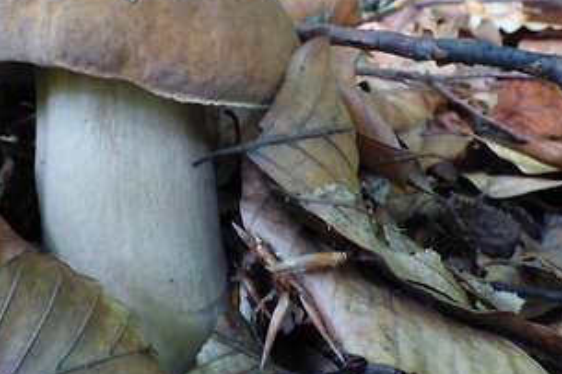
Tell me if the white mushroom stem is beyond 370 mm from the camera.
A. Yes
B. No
B
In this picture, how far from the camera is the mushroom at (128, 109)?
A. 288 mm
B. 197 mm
B
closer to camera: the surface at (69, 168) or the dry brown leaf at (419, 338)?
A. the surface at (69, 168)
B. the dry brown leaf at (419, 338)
B
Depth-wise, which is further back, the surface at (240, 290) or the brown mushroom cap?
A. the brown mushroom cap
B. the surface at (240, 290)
B
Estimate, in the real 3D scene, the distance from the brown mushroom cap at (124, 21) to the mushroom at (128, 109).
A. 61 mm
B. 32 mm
B
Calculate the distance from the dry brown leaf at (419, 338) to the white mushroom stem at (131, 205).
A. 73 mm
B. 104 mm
A
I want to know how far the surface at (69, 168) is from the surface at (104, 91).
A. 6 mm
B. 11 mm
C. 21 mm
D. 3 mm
C
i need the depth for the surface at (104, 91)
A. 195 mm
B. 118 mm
A
